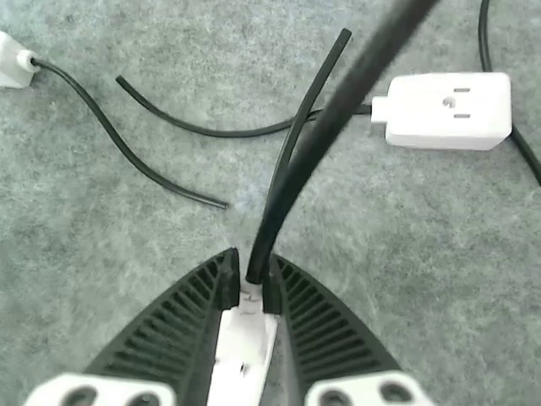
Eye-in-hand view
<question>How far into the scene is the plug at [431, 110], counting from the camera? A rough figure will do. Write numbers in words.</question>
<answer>seven inches</answer>
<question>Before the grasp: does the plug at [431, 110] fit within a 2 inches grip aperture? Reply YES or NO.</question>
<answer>YES</answer>
